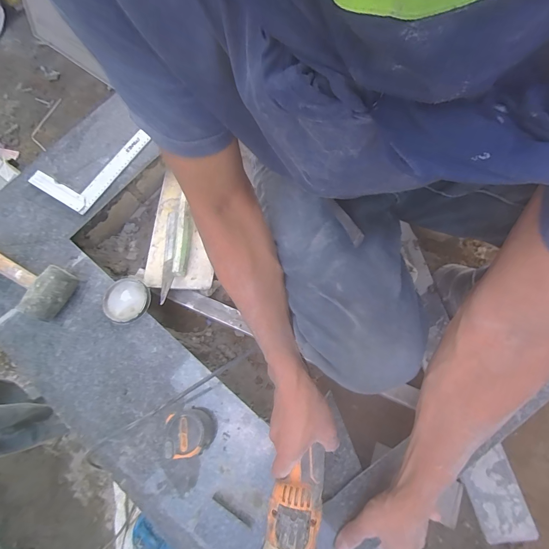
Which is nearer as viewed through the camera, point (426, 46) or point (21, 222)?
point (426, 46)

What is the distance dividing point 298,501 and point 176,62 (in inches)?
17.90

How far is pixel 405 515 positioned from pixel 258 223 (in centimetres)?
38.1

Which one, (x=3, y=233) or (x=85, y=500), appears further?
(x=85, y=500)

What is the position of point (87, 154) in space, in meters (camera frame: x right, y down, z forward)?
(-0.447, -0.286, 0.740)

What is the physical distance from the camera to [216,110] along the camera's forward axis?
22.4cm

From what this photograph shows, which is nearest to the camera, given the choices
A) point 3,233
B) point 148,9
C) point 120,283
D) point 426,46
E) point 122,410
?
point 426,46

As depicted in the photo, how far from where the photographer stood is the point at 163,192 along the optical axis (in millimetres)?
786

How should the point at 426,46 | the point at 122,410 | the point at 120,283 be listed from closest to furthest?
the point at 426,46, the point at 122,410, the point at 120,283

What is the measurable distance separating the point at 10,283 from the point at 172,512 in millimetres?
543

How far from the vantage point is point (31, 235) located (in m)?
0.686

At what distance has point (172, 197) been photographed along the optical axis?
0.782m

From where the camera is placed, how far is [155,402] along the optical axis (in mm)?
545

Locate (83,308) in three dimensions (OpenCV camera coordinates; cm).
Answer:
(-37.4, 6.8, 60.9)

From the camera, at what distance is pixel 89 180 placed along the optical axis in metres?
0.709

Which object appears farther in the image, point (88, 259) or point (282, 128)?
point (88, 259)

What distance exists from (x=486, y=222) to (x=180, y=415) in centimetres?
50.3

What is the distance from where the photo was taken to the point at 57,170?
28.83 inches

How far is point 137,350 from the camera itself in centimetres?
57.4

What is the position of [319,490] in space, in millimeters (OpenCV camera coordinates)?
(57, 274, 394)

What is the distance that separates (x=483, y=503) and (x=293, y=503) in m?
0.364

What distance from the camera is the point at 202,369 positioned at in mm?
562

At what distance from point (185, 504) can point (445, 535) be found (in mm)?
461
